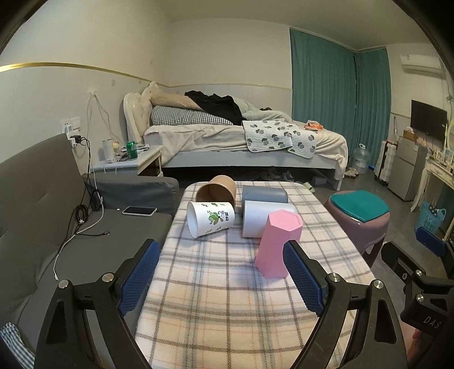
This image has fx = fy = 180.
Question: Can you estimate how wide the larger white cup at (207,218) actually is? Roughly is fine. Tell me briefly.
Answer: Looks like 6cm.

Question: Estimate the physical length of the larger white cup at (207,218) from the picture. Roughly is fine. Tell me briefly.
Answer: Probably 9cm.

Question: Which of the larger white cup at (207,218) or the teal cushion at (363,205) is the shorter distance from the camera? Answer in a sentence.
Answer: I'd say the larger white cup.

Question: Checking: how far is the phone at (131,210) from the teal cushion at (363,205)? Roughly is fine. Tell me briefly.
Answer: Just about 100cm.

Question: i need the depth for the phone at (131,210)
Roughly is fine. Tell me briefly.
Answer: Roughly 76cm from the viewpoint.

